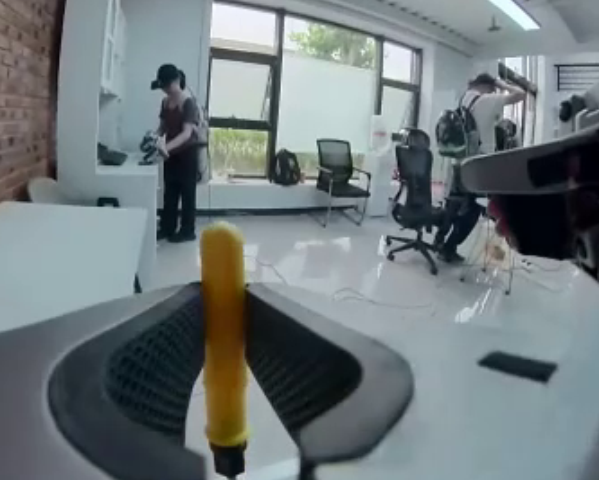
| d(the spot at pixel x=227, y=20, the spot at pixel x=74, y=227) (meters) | 3.45 |
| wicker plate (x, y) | Not in frame |
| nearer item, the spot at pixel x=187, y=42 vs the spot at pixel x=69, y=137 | spot at pixel x=69, y=137 |
